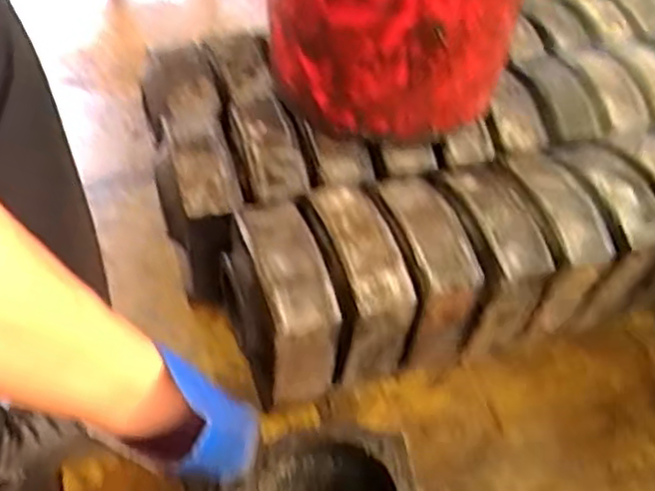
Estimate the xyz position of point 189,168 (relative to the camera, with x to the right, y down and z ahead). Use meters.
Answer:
(-0.144, -0.081, 0.702)

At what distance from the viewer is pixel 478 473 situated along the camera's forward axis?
69.4 cm

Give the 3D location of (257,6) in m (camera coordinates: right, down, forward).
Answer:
(-0.139, -0.473, 1.331)

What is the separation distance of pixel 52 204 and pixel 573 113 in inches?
26.04

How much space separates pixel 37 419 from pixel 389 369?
36.3 centimetres

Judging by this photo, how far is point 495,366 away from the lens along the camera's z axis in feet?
2.51

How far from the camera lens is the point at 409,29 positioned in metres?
0.63

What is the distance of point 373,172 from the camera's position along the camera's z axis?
748mm

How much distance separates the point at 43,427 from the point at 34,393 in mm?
234

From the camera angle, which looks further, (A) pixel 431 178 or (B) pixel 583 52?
(B) pixel 583 52

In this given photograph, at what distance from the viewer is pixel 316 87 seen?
70.0 centimetres

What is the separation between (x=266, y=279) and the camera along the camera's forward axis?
0.61 m

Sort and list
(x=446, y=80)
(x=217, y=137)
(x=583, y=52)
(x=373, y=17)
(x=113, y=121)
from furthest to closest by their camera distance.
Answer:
(x=113, y=121)
(x=583, y=52)
(x=217, y=137)
(x=446, y=80)
(x=373, y=17)

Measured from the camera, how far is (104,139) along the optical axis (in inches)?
41.42

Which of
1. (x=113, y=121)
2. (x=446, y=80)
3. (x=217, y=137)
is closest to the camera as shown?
(x=446, y=80)

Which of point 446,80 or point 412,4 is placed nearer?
point 412,4

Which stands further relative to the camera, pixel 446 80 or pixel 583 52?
pixel 583 52

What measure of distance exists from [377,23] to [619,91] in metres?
0.45

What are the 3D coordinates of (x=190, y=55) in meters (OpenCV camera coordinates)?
(-0.173, -0.240, 0.850)

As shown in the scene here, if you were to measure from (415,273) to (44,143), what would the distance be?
34.3 centimetres

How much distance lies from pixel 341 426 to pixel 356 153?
0.30m

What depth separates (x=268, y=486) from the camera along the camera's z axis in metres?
0.61

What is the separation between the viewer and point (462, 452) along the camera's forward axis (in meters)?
0.71
